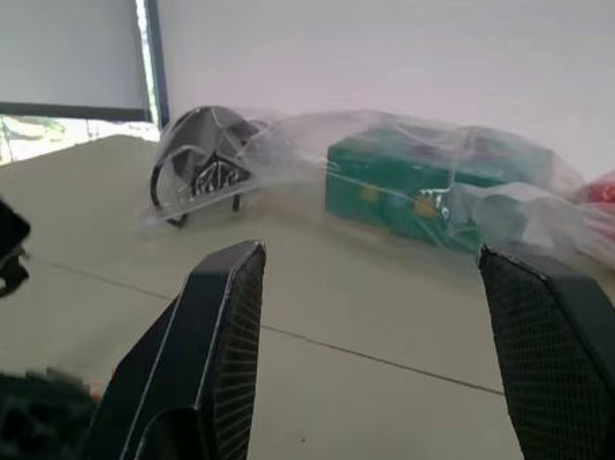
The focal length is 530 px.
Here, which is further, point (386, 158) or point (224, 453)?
point (386, 158)

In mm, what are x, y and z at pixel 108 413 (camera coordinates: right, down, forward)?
(-22, 21, 59)

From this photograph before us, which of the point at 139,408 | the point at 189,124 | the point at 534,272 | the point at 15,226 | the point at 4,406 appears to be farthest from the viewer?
the point at 189,124

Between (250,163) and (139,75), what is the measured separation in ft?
1.362

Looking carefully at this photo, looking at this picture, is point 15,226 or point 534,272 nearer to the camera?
point 534,272

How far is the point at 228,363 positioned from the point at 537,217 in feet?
1.154

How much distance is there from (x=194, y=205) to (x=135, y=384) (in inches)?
18.52

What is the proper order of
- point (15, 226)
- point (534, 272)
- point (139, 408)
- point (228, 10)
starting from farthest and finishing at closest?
point (228, 10) → point (15, 226) → point (534, 272) → point (139, 408)

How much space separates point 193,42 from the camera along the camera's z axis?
2.791 feet

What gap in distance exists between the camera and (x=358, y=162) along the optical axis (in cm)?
48.2

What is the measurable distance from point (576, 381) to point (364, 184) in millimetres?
420

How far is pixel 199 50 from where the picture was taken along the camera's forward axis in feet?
2.800

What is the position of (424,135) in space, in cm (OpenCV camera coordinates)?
(11.2, -9.1, 51.1)

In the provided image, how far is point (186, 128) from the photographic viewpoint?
55.2 centimetres

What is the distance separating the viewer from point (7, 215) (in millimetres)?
186

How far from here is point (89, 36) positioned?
32.90 inches

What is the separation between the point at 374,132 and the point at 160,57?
0.476 metres

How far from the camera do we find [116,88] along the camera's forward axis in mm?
872

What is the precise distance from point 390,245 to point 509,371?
0.395m

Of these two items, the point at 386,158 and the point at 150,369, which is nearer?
the point at 150,369

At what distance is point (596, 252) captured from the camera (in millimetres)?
372

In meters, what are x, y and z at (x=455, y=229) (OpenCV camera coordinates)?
(0.114, 0.000, 0.413)

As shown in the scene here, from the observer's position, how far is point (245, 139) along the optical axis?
1.878 feet
